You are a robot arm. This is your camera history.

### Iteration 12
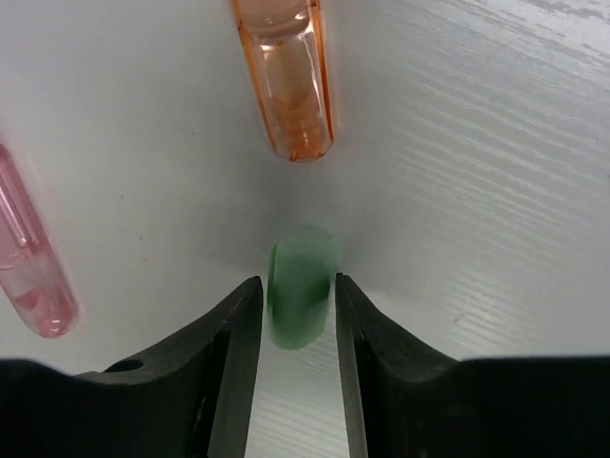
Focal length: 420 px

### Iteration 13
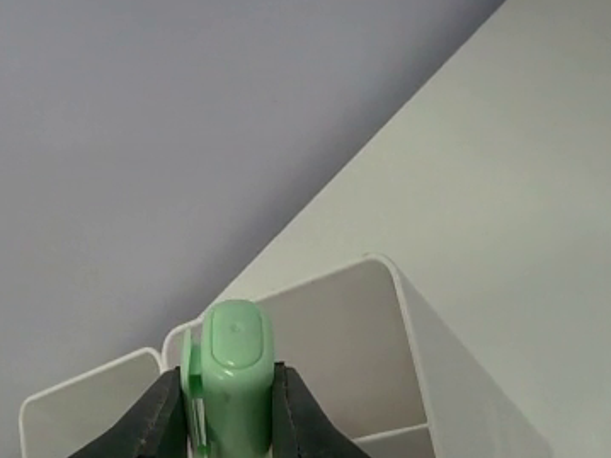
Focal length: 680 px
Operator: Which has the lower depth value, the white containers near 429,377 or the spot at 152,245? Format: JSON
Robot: {"result": "white containers near 429,377"}
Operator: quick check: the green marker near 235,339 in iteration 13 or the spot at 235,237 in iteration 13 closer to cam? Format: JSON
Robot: {"result": "green marker near 235,339 in iteration 13"}
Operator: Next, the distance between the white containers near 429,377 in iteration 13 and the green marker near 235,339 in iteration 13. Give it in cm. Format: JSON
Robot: {"result_cm": 7.8}
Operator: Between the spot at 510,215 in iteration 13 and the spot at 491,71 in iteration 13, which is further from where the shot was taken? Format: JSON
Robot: {"result": "spot at 491,71 in iteration 13"}
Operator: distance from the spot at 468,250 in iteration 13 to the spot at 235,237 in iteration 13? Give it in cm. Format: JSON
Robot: {"result_cm": 18.9}
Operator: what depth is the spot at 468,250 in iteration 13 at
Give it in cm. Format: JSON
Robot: {"result_cm": 35.9}
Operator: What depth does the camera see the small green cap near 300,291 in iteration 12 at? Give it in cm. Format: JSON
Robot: {"result_cm": 15.2}
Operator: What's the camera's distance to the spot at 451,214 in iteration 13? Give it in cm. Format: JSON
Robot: {"result_cm": 38.3}
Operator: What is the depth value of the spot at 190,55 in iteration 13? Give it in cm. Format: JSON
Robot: {"result_cm": 42.1}
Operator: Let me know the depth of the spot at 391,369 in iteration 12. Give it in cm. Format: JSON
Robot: {"result_cm": 6.7}
